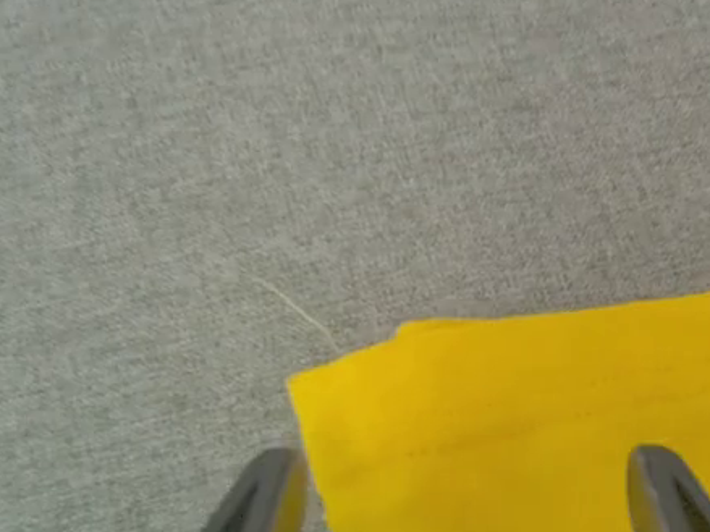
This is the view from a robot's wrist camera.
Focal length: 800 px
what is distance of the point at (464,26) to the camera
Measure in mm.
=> 182 millimeters.
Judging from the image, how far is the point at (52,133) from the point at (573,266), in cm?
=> 11.2 centimeters.
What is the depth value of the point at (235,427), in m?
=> 0.151 meters.
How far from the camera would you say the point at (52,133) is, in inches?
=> 7.2 inches.
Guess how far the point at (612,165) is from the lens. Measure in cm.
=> 16.2 centimeters.
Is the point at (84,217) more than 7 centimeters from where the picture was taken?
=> Yes.
